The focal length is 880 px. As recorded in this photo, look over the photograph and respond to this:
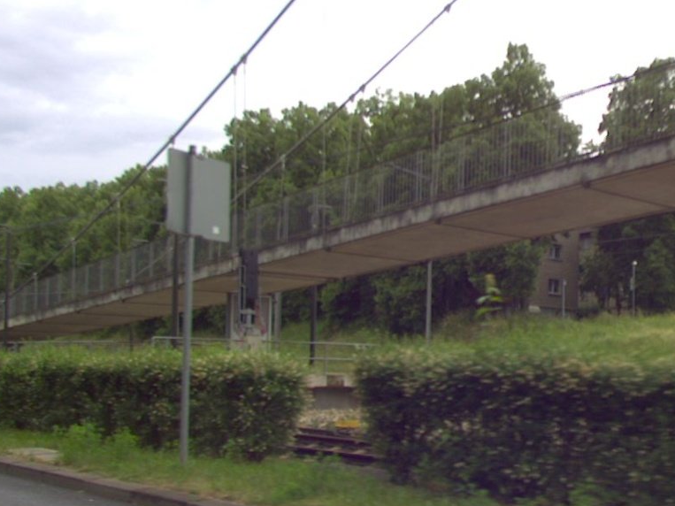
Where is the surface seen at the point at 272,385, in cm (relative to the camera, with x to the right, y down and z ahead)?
(-74, 152, 1059)

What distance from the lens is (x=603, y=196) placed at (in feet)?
52.1

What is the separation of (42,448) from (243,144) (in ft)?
199

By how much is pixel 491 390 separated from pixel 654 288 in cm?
4838

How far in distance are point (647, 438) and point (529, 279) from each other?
4008cm

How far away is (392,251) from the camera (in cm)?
2151

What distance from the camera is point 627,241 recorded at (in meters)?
55.5

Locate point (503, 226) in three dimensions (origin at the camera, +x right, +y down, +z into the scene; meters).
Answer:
(3.56, -0.56, 18.58)

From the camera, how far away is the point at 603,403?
6950mm

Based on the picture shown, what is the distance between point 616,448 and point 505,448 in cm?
117

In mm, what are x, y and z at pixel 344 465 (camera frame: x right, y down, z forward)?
(107, 2841, 12088)

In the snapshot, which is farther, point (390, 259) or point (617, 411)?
point (390, 259)

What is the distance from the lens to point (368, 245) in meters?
20.7

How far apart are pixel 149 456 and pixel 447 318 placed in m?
42.4

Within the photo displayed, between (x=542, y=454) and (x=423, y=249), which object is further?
(x=423, y=249)

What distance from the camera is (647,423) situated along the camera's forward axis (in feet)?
21.8

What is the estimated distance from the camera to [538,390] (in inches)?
293

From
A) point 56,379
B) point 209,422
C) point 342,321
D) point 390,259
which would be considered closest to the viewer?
point 209,422

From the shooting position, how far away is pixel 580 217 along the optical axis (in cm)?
1765

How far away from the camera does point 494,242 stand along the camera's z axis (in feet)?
67.3

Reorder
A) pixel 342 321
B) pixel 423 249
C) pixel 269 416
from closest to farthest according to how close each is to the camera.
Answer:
pixel 269 416 < pixel 423 249 < pixel 342 321

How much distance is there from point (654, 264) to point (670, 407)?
48843 millimetres

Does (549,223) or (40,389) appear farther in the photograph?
(549,223)
